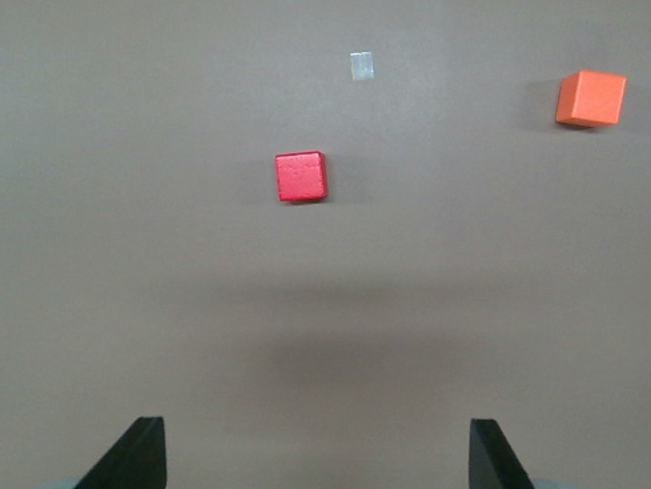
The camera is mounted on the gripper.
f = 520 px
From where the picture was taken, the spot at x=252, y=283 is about 614 millimeters away.
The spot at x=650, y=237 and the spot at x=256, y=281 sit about 459 millimeters from each other.
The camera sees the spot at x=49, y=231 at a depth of 621 millimeters.
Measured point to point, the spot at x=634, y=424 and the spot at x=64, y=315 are 703 millimeters apart.
